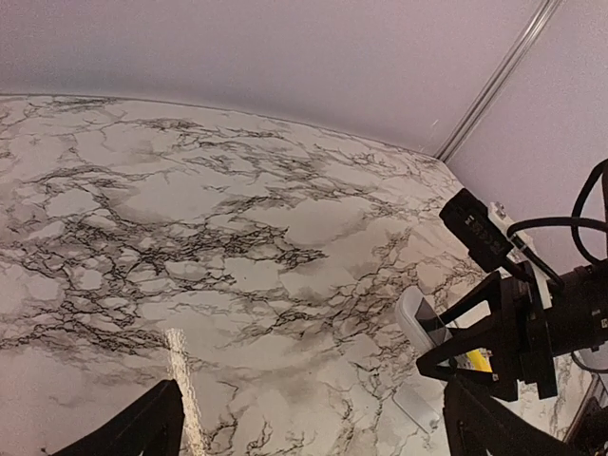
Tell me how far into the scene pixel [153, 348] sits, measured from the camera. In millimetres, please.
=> approx. 220 mm
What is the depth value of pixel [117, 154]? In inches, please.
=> approx. 13.4 in
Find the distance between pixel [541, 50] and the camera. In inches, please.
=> approx. 23.2 in
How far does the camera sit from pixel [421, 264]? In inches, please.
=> approx. 17.8 in
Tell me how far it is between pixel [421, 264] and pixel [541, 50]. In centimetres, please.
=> approx. 69.9 cm
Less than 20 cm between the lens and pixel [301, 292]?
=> no
